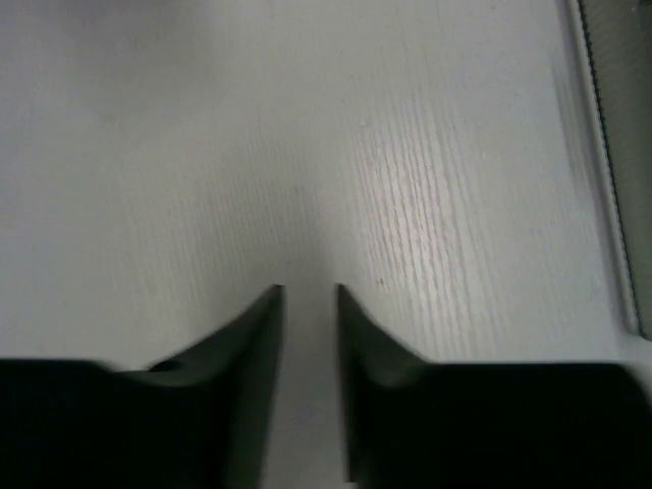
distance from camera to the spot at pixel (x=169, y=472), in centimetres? 5.2
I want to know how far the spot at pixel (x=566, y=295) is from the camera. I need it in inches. 8.6
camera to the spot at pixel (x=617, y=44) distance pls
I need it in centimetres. 21.8
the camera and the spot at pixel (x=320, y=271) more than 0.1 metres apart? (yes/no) Yes.
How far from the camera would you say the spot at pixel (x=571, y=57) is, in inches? 8.7
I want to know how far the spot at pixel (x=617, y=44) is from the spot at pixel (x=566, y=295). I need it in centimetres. 14.2
